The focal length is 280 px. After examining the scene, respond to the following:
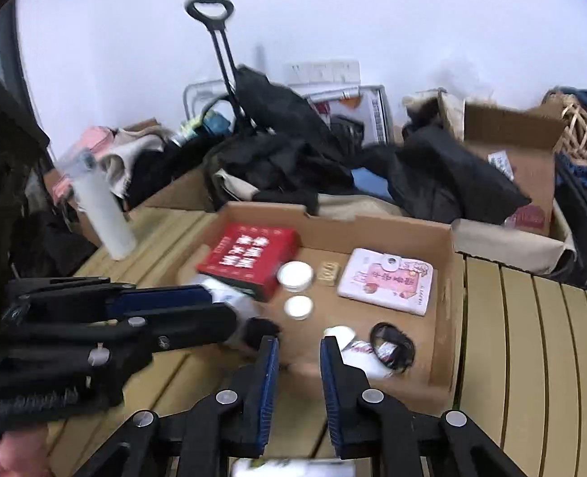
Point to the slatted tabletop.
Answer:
(574, 350)

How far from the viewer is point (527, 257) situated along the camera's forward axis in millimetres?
323

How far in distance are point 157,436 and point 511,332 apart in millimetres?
347

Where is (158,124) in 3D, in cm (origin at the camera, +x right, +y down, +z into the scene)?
(-65.1, -57.2, 116.3)

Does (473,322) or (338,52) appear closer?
(473,322)

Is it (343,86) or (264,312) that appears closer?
(264,312)

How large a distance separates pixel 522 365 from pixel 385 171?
0.504m

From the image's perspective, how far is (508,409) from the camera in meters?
0.170

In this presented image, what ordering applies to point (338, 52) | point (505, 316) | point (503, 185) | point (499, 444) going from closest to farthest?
point (499, 444) → point (505, 316) → point (503, 185) → point (338, 52)

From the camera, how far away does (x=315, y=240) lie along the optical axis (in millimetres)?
381

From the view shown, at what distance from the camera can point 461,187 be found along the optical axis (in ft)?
1.076

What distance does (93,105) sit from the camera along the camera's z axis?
4.003 feet

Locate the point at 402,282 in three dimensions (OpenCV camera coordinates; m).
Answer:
(0.126, 0.048, 0.299)

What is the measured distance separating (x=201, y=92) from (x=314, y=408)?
1.143 metres

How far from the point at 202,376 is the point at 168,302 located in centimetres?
17.2

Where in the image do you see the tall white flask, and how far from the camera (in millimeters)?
(101, 211), 409 millimeters

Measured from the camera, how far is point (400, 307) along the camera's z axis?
27.9cm

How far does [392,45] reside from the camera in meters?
0.626

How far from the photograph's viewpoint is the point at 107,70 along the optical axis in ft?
3.435
